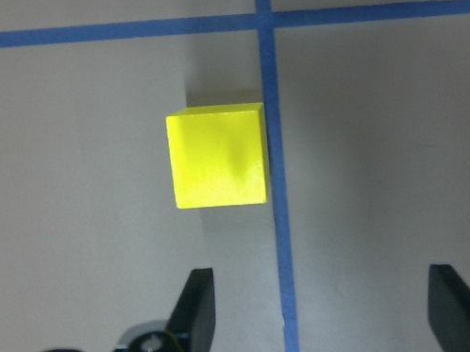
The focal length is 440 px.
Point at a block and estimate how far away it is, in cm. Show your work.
Position in the image: (217, 142)
Edges: (171, 159), (266, 152)
Size in the image = sqrt((266 - 171)^2 + (159 - 152)^2) = 95 px
True size: about 5.1 cm
Distance = focal length * true size / size in the image = 440 * 5.1 / 95 = 23.6 cm
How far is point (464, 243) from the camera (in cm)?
29.1
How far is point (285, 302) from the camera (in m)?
0.30
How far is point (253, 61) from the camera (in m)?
0.28
